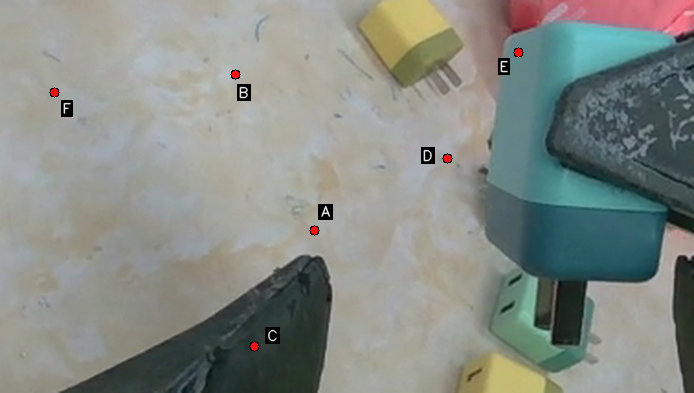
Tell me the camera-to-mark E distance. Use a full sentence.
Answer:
The camera is separated from mark E by 0.145m.
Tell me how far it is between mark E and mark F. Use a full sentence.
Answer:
The direct distance between mark E and mark F works out to 0.245m.
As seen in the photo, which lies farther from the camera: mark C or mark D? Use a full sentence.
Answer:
Ranking mark C and mark D by depth, the farther comes out as mark D.
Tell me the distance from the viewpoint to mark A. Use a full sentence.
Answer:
The camera sees mark A at a depth of 0.374m.
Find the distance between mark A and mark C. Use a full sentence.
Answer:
Between mark A and mark C, the distance is 0.265m.
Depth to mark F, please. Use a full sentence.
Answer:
Mark F appears at a camera distance of 0.341m.
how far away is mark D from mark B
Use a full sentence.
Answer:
Mark B and mark D sit about 0.123m from each other.
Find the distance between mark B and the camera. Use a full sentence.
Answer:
The camera is separated from mark B by 0.391m.
